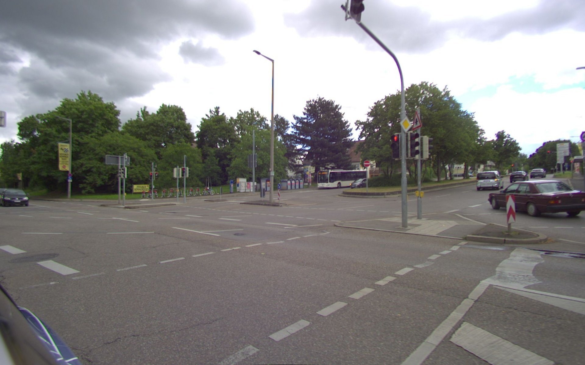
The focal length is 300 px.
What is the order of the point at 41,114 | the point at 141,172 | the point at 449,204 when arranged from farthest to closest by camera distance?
the point at 41,114
the point at 141,172
the point at 449,204

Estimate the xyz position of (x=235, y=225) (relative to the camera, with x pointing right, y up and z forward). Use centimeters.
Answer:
(-188, -151, 1078)

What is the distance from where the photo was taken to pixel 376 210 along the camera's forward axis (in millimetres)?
14617

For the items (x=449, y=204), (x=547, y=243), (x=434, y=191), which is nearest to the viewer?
(x=547, y=243)

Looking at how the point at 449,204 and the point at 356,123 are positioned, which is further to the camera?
the point at 356,123

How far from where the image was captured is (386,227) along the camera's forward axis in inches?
382

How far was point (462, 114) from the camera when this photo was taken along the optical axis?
32050mm

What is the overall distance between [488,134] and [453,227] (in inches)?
1988

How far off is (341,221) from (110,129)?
165 ft

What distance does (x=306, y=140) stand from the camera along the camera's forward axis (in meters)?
59.3

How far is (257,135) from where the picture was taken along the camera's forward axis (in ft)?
160

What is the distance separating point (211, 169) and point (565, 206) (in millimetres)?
51190

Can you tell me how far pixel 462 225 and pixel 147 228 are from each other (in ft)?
32.8

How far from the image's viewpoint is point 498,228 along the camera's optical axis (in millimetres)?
8161

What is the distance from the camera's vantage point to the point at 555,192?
10854 millimetres

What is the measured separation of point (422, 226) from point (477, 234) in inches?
67.2

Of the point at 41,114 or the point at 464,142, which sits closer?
the point at 464,142

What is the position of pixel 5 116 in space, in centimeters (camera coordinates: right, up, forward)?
(-1859, 415, 1998)

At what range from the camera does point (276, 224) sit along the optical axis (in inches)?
428

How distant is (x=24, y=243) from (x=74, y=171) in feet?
150

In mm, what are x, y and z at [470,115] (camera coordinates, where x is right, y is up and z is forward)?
(19838, 6962, 32950)

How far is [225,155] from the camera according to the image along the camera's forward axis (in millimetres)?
62467
